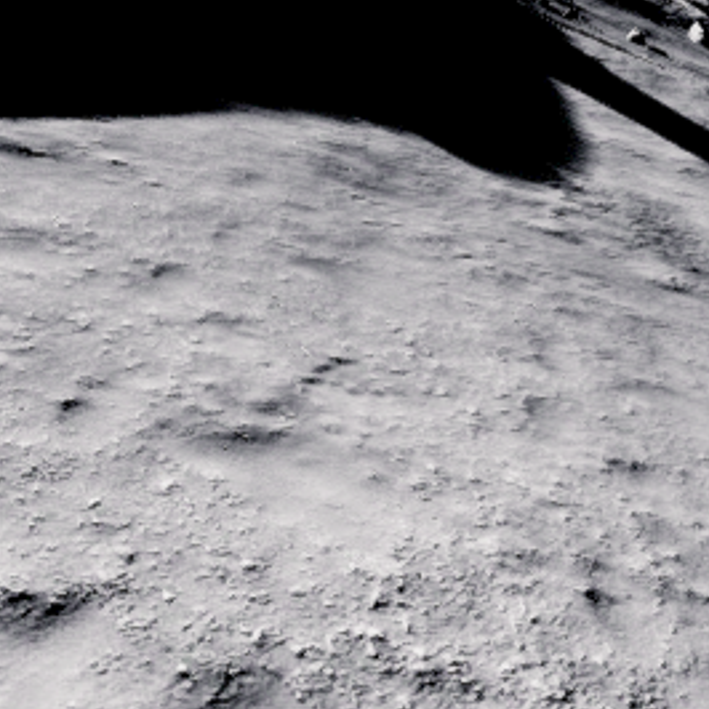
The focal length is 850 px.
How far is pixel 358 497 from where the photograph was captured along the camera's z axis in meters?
6.96

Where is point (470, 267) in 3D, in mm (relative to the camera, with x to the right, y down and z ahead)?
(1668, -1341, 12664)

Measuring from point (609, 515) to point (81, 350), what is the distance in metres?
4.77

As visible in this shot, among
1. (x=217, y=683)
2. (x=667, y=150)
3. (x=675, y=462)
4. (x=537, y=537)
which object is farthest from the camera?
(x=667, y=150)

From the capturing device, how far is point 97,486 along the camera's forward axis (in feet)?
20.0

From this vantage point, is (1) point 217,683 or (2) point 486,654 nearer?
(1) point 217,683

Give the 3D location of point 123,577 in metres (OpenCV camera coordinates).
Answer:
(-1.43, 1.31, 5.50)

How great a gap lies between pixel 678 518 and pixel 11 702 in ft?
19.7

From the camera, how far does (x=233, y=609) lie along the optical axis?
5586 mm

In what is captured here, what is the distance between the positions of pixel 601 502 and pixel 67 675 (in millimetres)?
4949

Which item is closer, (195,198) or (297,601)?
(297,601)

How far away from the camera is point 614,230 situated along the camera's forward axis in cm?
1877

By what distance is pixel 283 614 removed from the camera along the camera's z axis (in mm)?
5692

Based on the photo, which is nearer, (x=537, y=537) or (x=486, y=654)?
(x=486, y=654)

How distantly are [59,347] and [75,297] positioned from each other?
3.00 ft

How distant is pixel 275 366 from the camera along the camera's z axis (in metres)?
8.33

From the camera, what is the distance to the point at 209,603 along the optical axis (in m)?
5.55

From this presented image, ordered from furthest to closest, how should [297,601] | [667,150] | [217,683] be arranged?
[667,150], [297,601], [217,683]

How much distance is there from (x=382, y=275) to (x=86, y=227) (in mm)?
3823

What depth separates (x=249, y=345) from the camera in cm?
849

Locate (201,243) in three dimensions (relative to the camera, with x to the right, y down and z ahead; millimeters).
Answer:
(-1842, -1351, 10027)

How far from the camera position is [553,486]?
804 centimetres

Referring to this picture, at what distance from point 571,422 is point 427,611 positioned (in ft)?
12.4
